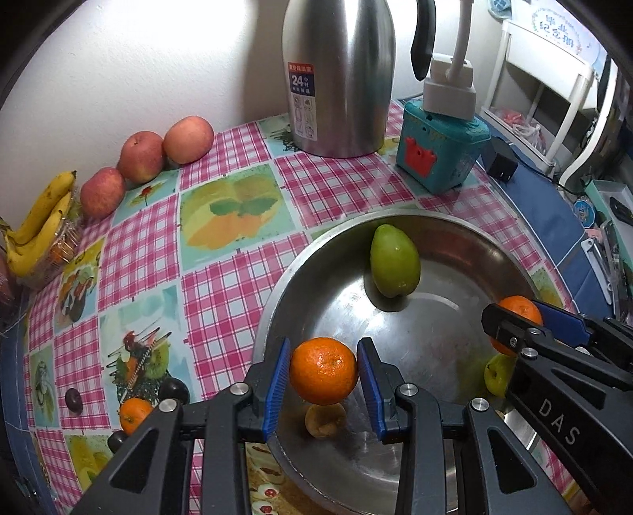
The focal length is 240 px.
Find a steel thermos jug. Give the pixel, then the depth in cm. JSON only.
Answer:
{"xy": [339, 75], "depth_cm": 17.6}

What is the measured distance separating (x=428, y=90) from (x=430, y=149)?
0.062 metres

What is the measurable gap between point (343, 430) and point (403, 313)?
0.098m

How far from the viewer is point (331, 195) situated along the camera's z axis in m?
0.234

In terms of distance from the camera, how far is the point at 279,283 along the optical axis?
158 millimetres

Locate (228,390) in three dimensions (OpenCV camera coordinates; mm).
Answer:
(-32, 38, 73)

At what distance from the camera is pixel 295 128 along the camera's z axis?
0.253 metres

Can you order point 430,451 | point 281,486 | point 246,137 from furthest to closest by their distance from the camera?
point 246,137 → point 281,486 → point 430,451

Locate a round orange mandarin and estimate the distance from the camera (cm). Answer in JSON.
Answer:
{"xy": [323, 370], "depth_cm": 10.6}

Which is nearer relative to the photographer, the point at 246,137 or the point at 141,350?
the point at 141,350

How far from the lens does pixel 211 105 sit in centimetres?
27.3

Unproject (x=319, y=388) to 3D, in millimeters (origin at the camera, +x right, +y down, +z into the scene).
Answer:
(-1, 50, 104)

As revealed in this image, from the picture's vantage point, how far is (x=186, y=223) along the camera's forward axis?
8.86 inches

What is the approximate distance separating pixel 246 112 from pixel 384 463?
0.460 metres

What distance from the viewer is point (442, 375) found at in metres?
0.157

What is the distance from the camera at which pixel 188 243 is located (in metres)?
0.214

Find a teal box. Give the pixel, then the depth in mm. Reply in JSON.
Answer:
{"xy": [438, 150], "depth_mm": 188}

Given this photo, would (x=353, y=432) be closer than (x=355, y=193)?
Yes

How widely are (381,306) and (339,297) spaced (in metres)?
0.033

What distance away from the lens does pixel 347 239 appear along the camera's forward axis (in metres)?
0.178
